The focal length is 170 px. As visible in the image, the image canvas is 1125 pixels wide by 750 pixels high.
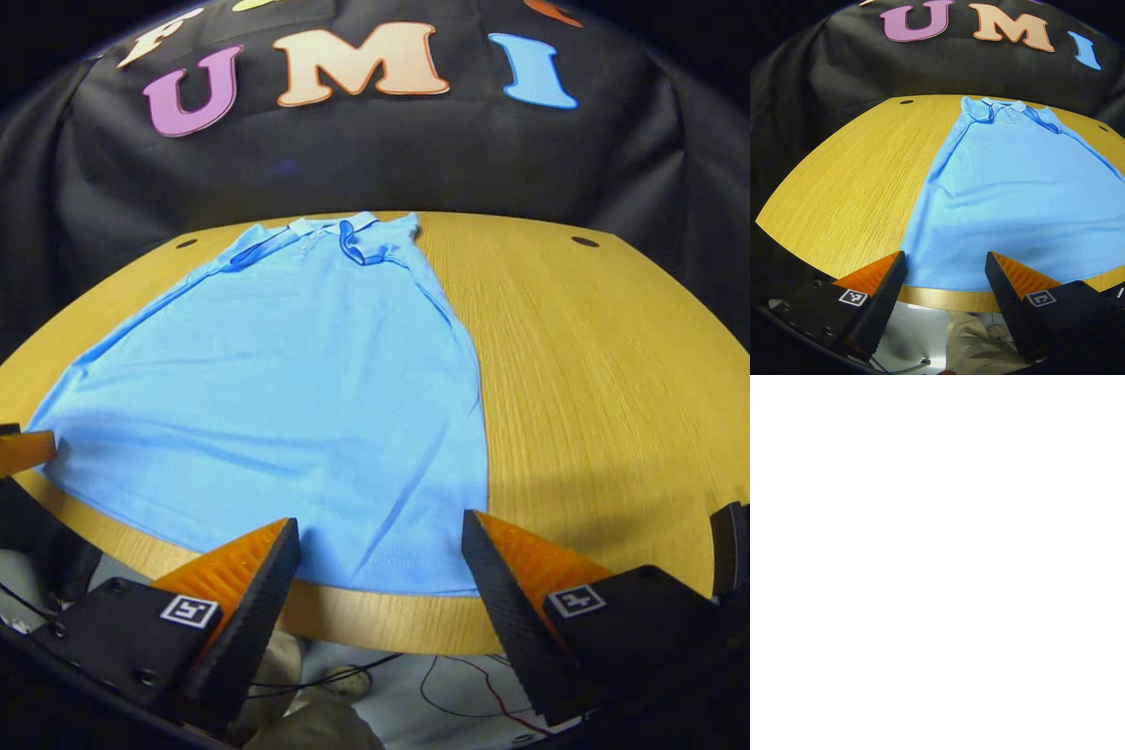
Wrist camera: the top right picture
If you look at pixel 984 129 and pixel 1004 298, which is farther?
pixel 984 129

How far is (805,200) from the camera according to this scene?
0.754 feet

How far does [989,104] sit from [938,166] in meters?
0.37

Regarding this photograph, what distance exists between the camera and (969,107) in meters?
0.44

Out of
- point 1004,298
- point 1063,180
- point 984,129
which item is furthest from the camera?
point 984,129

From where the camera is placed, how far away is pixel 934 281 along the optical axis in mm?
136

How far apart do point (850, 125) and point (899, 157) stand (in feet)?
1.05

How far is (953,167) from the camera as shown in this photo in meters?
0.25

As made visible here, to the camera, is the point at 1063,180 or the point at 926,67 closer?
the point at 1063,180

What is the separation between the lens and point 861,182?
24.7cm

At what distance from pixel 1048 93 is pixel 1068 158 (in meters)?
0.50

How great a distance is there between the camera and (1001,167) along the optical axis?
0.793 ft

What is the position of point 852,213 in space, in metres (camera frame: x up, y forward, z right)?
(-0.039, 0.205, -0.118)

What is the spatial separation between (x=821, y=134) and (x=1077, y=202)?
1018 mm

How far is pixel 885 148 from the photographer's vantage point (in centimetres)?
31.5

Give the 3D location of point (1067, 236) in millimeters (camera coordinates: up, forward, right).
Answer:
(-65, 143, 151)

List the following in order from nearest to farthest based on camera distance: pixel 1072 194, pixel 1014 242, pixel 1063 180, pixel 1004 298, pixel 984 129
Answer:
1. pixel 1004 298
2. pixel 1014 242
3. pixel 1072 194
4. pixel 1063 180
5. pixel 984 129

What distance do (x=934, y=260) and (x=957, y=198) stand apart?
0.297 feet

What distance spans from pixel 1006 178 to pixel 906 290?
205 mm

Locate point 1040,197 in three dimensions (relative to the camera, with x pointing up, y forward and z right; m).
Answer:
(-0.014, 0.191, 0.135)

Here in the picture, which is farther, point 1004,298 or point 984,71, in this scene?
point 984,71

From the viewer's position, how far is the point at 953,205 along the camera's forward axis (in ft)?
0.65

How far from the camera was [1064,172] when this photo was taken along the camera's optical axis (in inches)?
8.63
